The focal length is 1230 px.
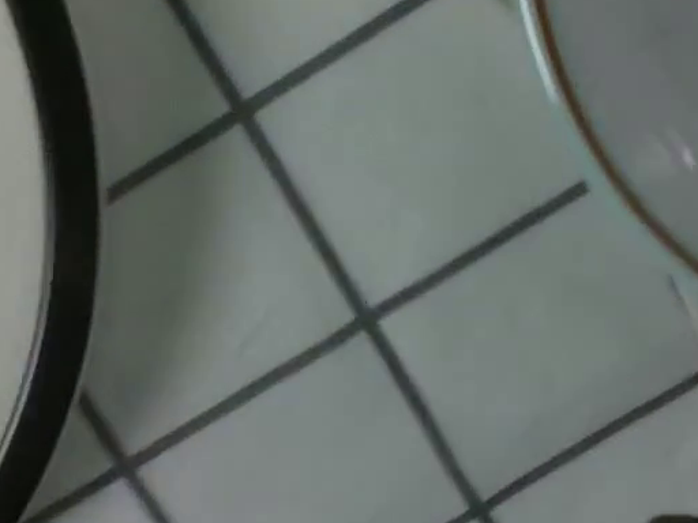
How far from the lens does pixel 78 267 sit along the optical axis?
0.18 m

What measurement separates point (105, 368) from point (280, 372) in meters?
0.03

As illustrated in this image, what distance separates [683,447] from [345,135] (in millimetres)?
80

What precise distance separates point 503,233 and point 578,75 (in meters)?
0.03

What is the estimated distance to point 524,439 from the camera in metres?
0.21

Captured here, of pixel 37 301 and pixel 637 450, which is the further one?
pixel 637 450

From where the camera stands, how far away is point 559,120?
191 mm

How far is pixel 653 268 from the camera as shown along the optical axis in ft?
0.67

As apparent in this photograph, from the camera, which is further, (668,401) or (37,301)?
(668,401)

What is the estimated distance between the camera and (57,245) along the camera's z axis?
0.577ft

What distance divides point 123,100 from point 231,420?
5.6 centimetres

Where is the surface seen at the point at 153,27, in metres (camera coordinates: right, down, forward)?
(-0.030, -0.036, 0.195)

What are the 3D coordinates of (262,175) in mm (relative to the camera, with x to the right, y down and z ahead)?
(-14, -14, 200)

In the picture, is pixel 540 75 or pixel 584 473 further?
pixel 584 473

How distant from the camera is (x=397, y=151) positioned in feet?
0.66

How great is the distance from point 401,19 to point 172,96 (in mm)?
38

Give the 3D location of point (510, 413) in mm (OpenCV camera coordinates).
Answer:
(28, 26, 209)

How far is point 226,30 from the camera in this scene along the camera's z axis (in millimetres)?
195

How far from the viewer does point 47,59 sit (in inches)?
6.83

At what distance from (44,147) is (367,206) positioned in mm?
53

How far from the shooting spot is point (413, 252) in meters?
0.20
